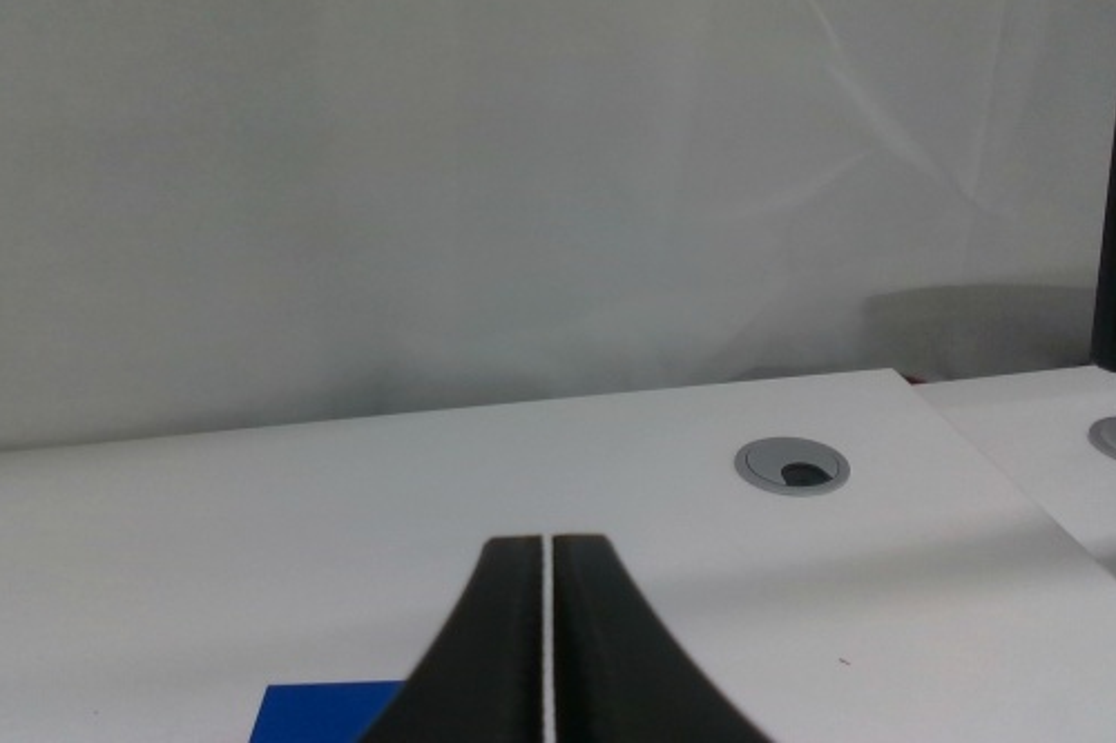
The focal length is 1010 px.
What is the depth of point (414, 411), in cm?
62.9
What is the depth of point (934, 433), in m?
0.55
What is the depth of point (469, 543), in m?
0.47
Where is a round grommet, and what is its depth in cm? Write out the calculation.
Location: (789, 465)
Opposite edges: (737, 466), (849, 466)
Size in the image = 849 - 737 = 112 px
Real size ≈ 5.7 cm
Depth = focal length × real size / size in the image = 1010 × 5.7 / 112 = 51.4 cm
